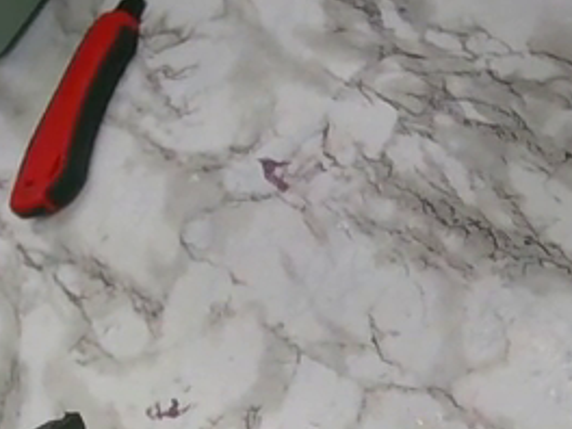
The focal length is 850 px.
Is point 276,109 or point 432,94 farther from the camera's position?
point 276,109

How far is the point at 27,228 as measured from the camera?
0.53 m

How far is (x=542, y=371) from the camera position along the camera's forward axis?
0.34m

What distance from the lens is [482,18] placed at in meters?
0.44

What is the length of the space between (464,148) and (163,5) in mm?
243

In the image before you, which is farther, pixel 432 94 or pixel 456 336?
pixel 432 94

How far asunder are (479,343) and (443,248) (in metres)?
0.05

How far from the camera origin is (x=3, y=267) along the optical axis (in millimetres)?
524

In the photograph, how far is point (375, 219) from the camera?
1.350 feet

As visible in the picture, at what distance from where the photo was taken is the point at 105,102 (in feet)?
1.77

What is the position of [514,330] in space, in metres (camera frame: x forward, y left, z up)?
(0.352, -0.097, -0.049)

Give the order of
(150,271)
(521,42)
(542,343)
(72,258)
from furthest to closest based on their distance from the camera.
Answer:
(72,258), (150,271), (521,42), (542,343)

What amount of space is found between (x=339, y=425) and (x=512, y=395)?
0.259 feet

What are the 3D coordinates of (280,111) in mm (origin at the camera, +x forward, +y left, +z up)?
(473, 2, 54)

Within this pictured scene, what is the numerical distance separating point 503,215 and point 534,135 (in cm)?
4.2

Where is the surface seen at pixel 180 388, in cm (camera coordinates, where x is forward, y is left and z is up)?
(42.1, 5.2, -8.7)

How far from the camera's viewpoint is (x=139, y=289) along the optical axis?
463 mm

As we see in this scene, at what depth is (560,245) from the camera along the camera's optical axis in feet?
1.18

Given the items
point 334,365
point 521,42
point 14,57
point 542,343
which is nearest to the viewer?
point 542,343

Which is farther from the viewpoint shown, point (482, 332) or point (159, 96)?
point (159, 96)

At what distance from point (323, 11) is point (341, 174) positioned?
0.356 ft

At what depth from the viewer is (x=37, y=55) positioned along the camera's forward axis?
1.968 ft

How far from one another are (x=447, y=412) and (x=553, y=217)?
0.10m
